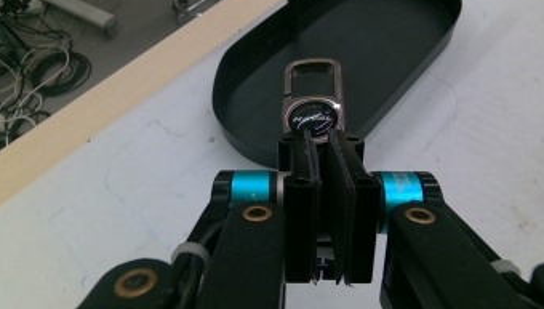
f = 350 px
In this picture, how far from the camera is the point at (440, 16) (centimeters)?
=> 36.8
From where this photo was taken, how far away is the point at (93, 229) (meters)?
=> 0.294
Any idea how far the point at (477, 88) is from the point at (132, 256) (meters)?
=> 0.338
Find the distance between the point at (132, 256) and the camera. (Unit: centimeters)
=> 27.8
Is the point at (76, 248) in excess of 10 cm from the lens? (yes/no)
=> Yes
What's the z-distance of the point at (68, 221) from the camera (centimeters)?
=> 30.1
